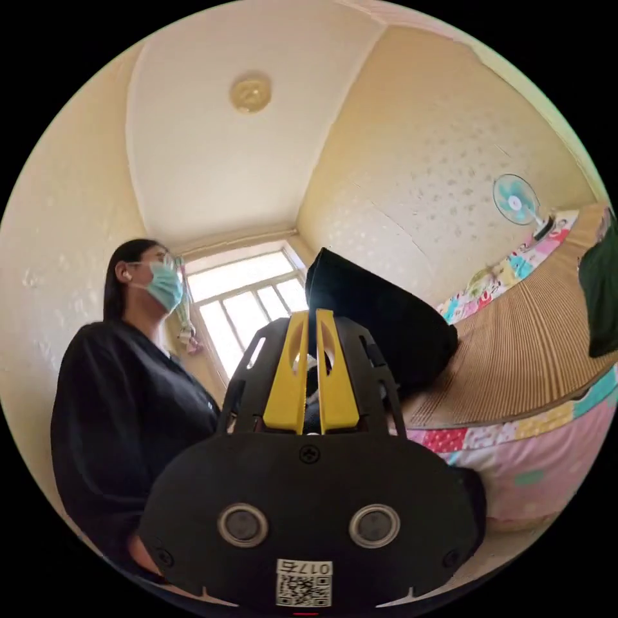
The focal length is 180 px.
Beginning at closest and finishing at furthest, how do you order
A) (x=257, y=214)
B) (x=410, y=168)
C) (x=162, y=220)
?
(x=410, y=168)
(x=162, y=220)
(x=257, y=214)

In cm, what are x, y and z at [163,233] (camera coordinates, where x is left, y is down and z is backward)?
(188.4, -107.3, -179.2)

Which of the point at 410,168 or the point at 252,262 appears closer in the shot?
the point at 410,168

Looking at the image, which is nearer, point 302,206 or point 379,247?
point 379,247

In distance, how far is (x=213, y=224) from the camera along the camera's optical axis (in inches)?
87.12

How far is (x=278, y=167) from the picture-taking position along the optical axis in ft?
6.07

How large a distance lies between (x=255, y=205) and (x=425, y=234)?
2252mm

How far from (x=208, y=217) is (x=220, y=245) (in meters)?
0.46

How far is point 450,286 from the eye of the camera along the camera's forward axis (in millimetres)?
1360

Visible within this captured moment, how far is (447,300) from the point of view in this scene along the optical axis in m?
1.41

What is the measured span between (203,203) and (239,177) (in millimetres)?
551

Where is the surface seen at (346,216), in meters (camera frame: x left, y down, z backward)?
(-0.490, -1.231, -2.045)

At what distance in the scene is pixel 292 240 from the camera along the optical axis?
2.94m

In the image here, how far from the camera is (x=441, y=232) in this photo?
4.108 feet

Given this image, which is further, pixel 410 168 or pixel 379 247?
pixel 379 247

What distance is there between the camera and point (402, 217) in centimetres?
149.8

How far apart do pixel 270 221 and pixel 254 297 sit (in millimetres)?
1338

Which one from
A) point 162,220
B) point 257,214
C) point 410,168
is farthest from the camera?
point 257,214

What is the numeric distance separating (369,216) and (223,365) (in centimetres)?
240.0

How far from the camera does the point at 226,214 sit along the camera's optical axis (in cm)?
217.9

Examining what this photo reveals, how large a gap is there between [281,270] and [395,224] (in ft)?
6.11

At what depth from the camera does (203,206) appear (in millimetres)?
1859

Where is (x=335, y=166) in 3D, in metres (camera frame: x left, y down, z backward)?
(-0.353, -1.820, -1.764)
